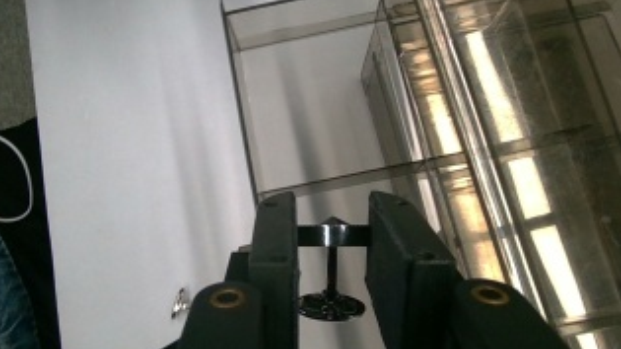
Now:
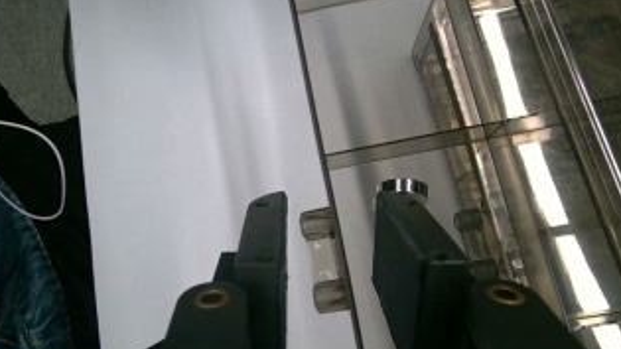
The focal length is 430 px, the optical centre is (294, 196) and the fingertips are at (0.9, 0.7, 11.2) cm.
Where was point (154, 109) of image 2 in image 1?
[112, 130]
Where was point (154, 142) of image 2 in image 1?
[113, 162]
